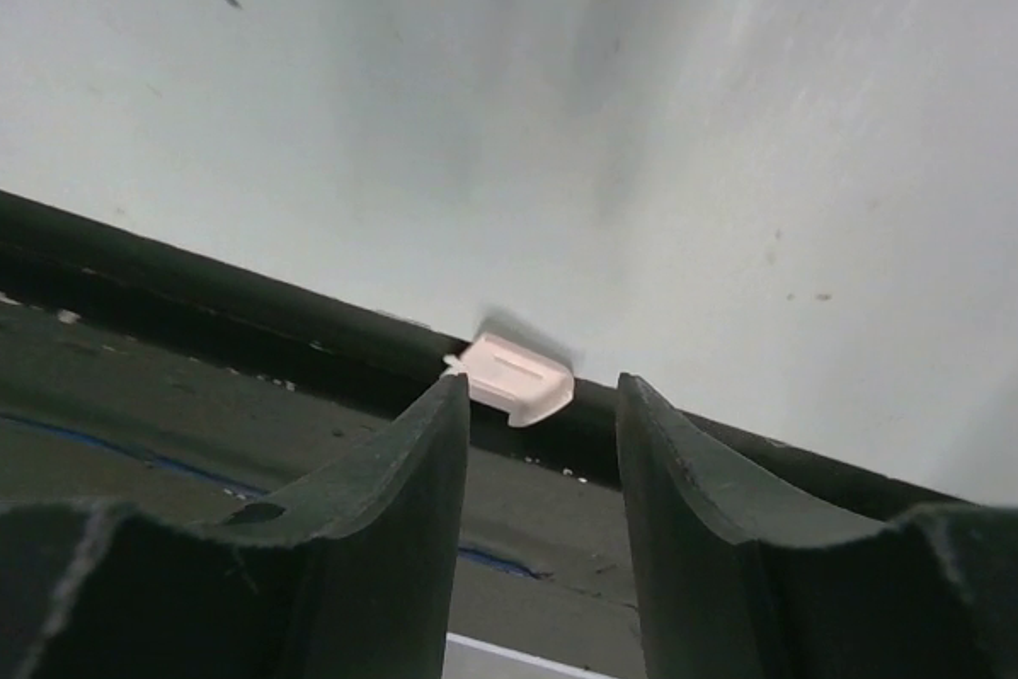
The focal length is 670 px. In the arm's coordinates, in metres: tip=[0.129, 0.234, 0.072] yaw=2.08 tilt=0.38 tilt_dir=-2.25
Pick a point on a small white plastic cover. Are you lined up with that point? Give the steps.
Small white plastic cover: at (518, 382)
Going straight down, the gripper lands at: (572, 275)
Offset right in the picture ≈ -0.019 m
Offset up in the picture ≈ -0.043 m
Picture right, in the arm's axes = (cos(yaw), sin(yaw)) = (cos(2.08), sin(2.08)) = (-0.487, 0.873)
Picture up, in the arm's axes = (-sin(yaw), cos(yaw)) = (-0.873, -0.487)
Move = offset right × picture right + offset up × picture up = -0.019 × (-0.487, 0.873) + (-0.043) × (-0.873, -0.487) = (0.047, 0.004) m
Goal = tip + move = (0.129, 0.234) + (0.047, 0.004) = (0.176, 0.238) m
Length of the move = √(0.047² + 0.004²) = 0.047 m
Lined up (within 0.02 m)? 0.047 ≥ 0.02, so no
